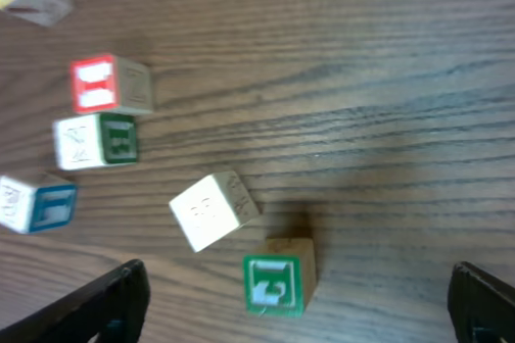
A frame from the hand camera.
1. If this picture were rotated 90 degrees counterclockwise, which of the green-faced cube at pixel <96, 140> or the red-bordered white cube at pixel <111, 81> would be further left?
The red-bordered white cube
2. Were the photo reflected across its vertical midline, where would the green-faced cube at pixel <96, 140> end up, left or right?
Right
